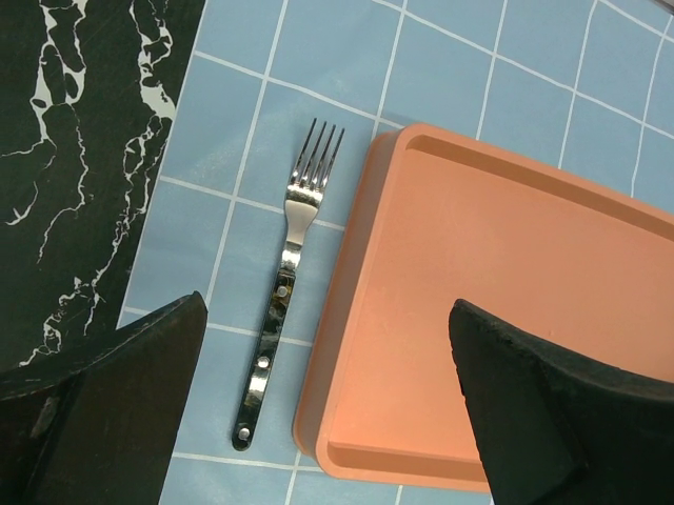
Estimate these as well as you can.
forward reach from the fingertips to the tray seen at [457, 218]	0.127 m
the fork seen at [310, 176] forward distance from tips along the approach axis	0.135 m
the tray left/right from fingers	0.091 m to the right
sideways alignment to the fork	0.012 m to the left
